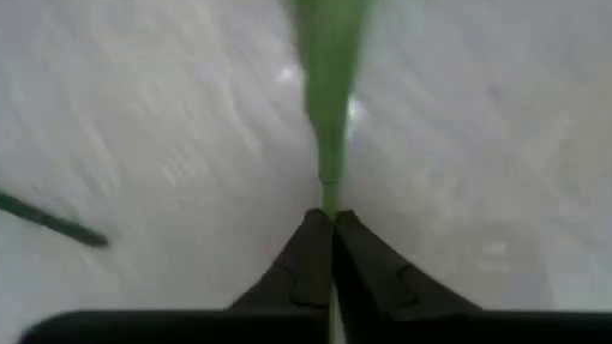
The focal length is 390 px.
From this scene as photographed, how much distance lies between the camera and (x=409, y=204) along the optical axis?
88 millimetres

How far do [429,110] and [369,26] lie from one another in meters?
0.025

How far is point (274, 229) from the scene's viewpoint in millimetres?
90

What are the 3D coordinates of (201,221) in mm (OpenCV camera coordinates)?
(-24, 11, 86)

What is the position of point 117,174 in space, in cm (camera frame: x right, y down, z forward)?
(-4.4, 0.1, 8.9)

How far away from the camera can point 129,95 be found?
88 millimetres

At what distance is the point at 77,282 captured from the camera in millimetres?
90

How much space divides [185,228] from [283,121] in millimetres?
32

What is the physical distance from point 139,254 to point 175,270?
0.033ft

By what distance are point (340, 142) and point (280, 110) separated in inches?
0.65

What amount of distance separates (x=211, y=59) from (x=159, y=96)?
15 mm

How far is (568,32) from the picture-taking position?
0.086m

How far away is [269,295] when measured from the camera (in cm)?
6.2

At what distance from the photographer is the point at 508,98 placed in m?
0.086

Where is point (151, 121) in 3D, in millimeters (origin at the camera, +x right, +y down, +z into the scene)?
(-36, -12, 88)

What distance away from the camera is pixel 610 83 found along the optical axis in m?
0.086

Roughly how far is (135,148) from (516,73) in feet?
0.288

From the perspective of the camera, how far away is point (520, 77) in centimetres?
8.6
